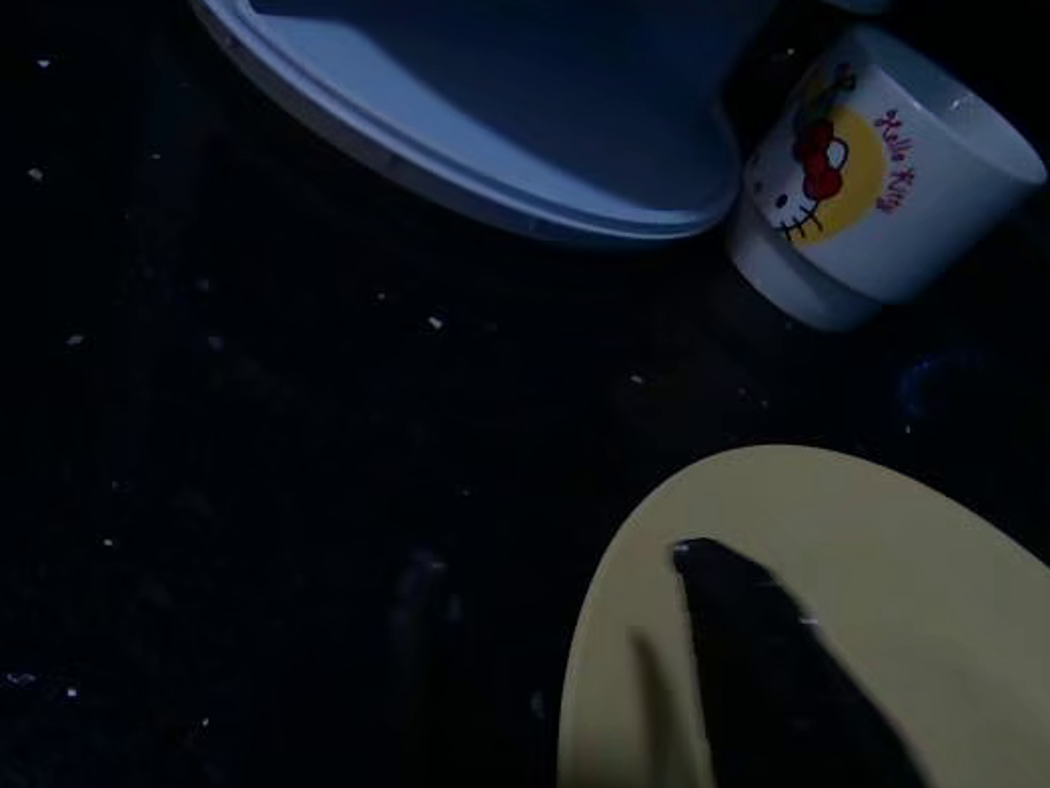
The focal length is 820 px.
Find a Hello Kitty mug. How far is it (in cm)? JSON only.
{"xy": [886, 169], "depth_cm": 25.9}
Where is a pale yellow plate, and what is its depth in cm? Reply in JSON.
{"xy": [1006, 680], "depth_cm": 19.6}
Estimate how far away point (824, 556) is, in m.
0.18
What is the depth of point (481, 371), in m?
0.22
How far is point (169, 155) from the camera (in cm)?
21.8
